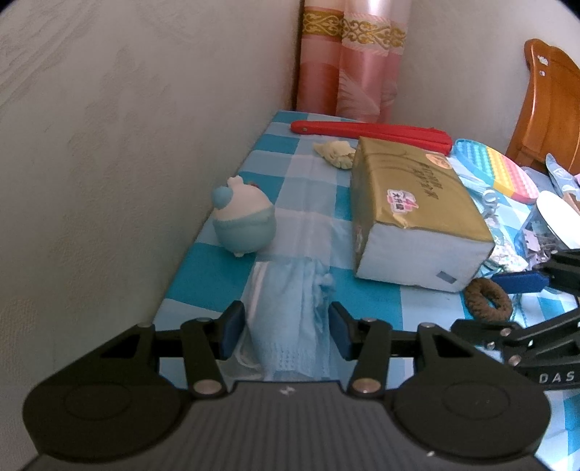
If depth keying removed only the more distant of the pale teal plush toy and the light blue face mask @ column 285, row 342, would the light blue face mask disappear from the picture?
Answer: no
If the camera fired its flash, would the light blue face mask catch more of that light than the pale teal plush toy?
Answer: yes
